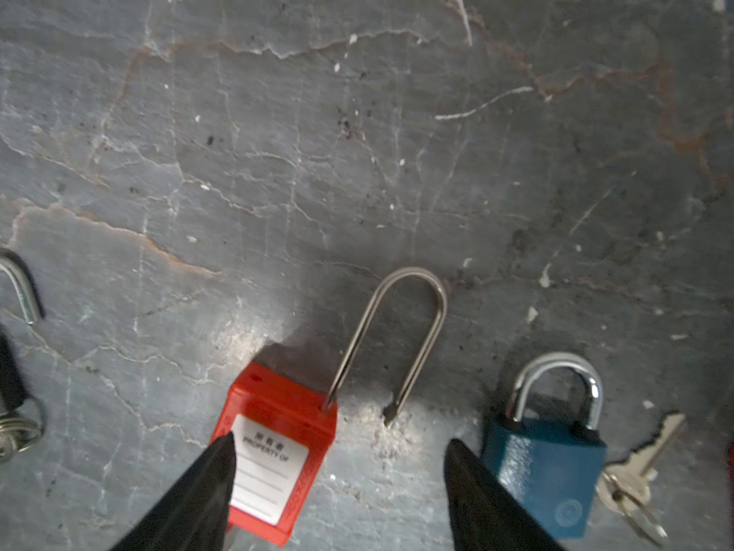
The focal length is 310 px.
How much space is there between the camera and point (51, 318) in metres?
0.113

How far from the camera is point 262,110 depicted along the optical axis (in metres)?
0.106

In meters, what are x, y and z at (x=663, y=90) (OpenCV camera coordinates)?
(0.096, -0.057, 0.111)

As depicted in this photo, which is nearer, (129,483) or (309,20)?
(309,20)

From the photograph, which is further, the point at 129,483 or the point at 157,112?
the point at 129,483

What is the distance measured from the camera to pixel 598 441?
0.118 metres

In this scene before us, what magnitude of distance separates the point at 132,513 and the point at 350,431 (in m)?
0.103

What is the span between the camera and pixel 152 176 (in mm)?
107

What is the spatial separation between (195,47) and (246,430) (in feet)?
0.404

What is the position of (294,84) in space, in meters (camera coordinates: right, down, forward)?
(-0.026, -0.062, 0.105)

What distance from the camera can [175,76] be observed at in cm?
10.3

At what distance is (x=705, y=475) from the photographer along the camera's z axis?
0.432 feet

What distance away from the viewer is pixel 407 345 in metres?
0.120

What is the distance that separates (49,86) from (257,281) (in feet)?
0.326

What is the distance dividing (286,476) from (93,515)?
104mm

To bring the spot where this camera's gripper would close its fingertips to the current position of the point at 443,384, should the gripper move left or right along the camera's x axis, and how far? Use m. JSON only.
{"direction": "right", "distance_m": 0.039}

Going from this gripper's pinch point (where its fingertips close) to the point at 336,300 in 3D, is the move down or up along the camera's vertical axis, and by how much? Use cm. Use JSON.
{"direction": "up", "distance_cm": 4.1}

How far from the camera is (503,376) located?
0.123 meters

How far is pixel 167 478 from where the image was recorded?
0.409 feet

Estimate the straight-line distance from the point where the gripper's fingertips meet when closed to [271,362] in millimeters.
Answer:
42

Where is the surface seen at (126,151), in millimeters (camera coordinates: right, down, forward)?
(-88, -43, 106)

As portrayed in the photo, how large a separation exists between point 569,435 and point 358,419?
0.076m

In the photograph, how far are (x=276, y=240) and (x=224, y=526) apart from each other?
8.1cm

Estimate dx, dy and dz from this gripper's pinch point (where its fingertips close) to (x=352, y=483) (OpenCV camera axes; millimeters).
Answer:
(3, 30, 34)
